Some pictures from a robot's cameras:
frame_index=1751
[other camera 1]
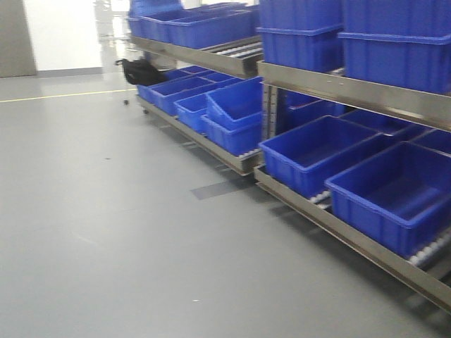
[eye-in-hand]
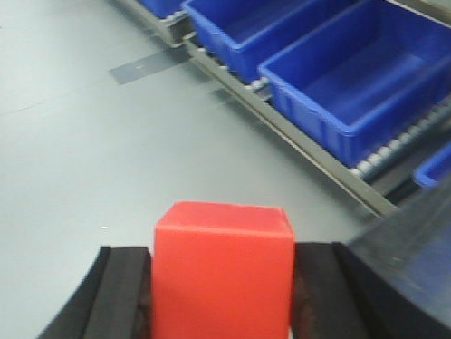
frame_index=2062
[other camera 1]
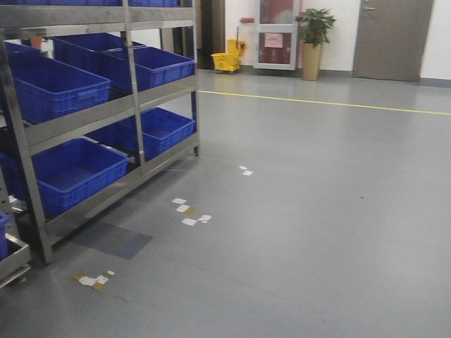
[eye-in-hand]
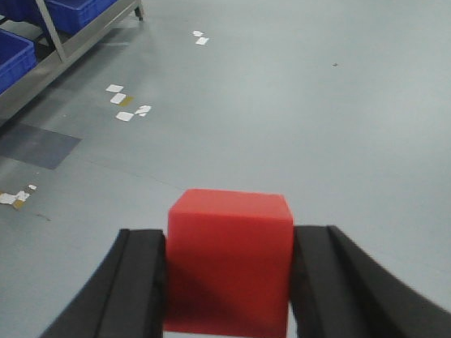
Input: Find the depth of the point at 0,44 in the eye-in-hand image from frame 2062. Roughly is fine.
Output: 1.6 meters
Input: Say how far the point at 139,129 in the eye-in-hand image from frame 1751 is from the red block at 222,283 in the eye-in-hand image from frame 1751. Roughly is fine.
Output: 1.5 meters
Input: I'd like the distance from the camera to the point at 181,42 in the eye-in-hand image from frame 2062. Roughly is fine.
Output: 2.0 meters
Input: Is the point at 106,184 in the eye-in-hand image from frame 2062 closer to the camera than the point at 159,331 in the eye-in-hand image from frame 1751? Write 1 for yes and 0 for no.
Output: 0
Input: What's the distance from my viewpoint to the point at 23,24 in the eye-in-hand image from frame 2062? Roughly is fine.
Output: 2.0 meters
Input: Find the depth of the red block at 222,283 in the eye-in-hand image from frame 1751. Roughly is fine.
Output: 0.1 meters
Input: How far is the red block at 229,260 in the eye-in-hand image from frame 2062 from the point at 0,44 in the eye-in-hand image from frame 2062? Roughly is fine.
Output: 1.8 meters
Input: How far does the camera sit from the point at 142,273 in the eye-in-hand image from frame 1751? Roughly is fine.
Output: 0.1 meters
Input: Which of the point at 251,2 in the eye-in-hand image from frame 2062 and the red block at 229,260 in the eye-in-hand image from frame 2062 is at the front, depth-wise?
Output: the red block at 229,260 in the eye-in-hand image from frame 2062
